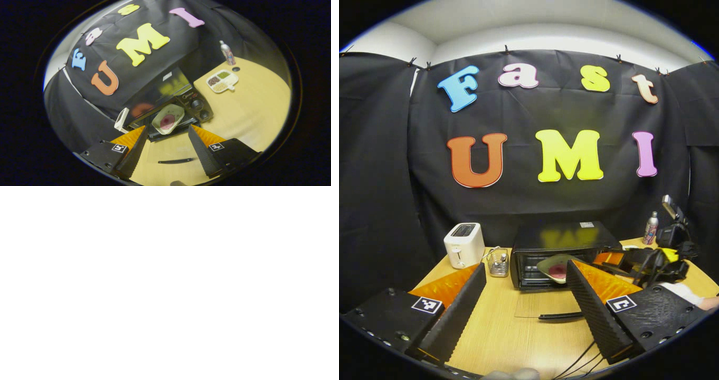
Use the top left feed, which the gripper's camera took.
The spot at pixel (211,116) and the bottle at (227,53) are 428 mm apart.
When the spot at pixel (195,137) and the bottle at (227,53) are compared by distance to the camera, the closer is the spot at pixel (195,137).
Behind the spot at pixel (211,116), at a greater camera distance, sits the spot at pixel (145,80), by 353 mm.
